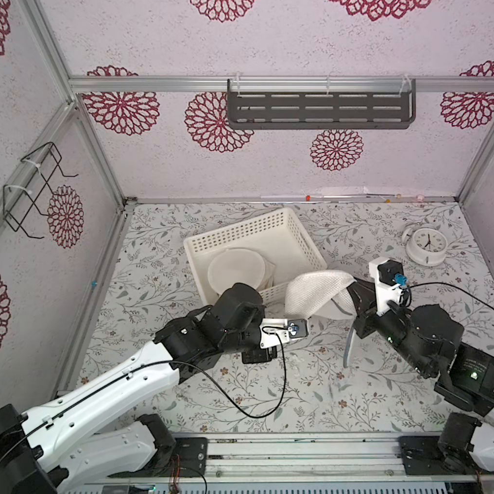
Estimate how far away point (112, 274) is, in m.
1.05
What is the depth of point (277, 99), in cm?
95.5
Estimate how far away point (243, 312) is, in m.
0.57
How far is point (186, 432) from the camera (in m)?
0.79
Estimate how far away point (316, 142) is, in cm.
112.9
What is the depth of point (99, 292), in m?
1.03
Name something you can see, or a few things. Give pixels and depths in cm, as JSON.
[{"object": "white round alarm clock", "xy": [426, 246], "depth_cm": 105.6}, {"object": "aluminium base rail", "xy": [361, 454], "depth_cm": 77.3}]
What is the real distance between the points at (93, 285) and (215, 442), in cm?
58.6
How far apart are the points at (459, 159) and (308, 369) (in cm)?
82.9
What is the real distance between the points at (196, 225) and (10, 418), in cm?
79.4
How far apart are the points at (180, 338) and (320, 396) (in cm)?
44.8
